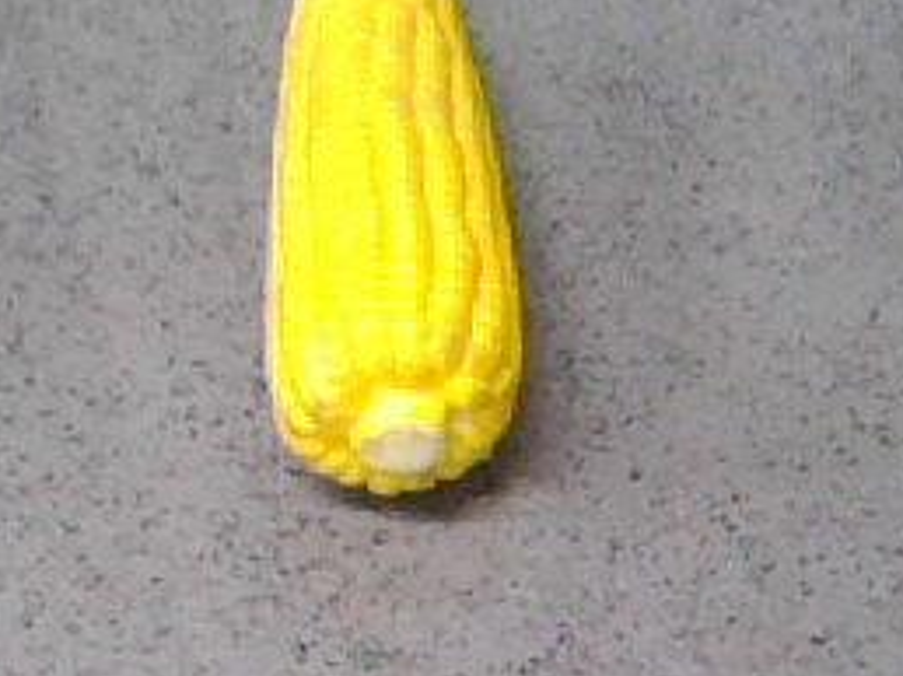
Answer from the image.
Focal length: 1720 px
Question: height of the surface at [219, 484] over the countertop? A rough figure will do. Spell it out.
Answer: zero centimetres

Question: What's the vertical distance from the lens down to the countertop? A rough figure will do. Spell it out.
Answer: twenty-seven centimetres

